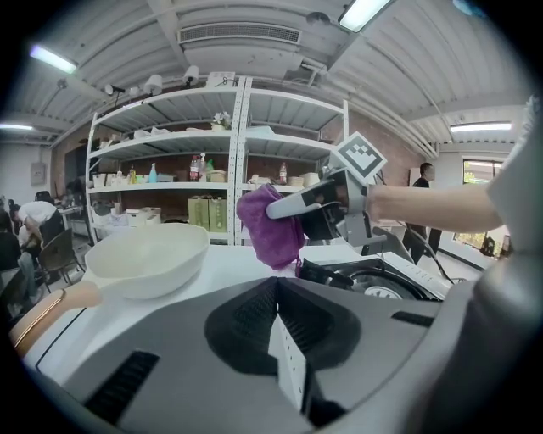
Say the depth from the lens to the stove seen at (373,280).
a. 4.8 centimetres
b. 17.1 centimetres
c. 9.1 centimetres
b

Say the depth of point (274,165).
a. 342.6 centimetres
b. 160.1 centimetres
b

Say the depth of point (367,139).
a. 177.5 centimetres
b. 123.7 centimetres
a

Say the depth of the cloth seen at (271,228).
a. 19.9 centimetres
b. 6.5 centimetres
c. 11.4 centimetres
a

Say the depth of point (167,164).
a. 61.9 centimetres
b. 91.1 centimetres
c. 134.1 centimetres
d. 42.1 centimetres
c

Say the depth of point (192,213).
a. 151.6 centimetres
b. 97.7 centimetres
b

